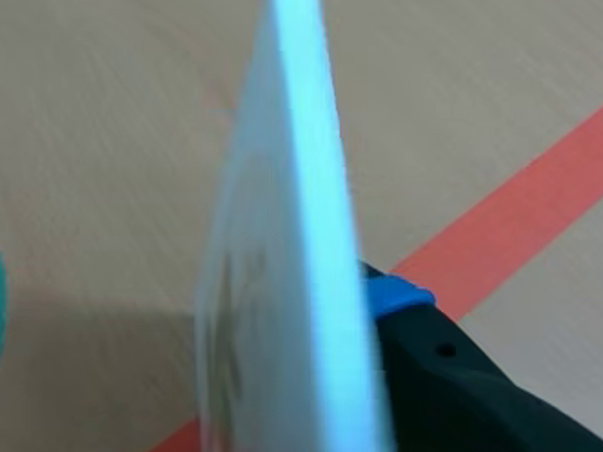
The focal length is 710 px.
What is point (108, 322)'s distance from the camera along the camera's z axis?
0.167 meters

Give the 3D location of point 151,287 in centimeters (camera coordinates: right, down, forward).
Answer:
(-3.7, 1.5, 17.4)

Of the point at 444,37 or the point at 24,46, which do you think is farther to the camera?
the point at 444,37

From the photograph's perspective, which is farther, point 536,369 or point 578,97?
point 578,97

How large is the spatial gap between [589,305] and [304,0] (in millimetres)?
136

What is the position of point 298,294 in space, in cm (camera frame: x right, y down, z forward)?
(0.0, 0.7, 7.4)

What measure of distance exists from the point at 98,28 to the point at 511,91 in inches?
5.10

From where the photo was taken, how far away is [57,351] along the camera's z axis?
16.0 cm

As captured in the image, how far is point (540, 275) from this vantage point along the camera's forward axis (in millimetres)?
200

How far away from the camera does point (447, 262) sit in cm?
19.6

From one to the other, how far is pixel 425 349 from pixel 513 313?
13.0 centimetres

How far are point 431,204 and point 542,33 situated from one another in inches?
3.38

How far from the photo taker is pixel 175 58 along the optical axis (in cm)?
21.3

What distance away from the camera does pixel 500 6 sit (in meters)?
0.253

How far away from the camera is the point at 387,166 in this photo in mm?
209

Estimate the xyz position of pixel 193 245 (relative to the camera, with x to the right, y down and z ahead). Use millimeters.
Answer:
(-28, 5, 182)

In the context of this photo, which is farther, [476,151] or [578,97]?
[578,97]

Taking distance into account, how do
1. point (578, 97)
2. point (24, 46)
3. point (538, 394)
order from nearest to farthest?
1. point (538, 394)
2. point (24, 46)
3. point (578, 97)

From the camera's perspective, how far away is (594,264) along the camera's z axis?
8.09 inches

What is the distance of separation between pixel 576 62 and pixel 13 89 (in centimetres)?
17.9

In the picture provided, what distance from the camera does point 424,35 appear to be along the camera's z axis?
0.239 m

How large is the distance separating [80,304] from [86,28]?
0.304 ft

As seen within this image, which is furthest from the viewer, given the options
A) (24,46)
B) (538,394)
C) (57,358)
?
(24,46)
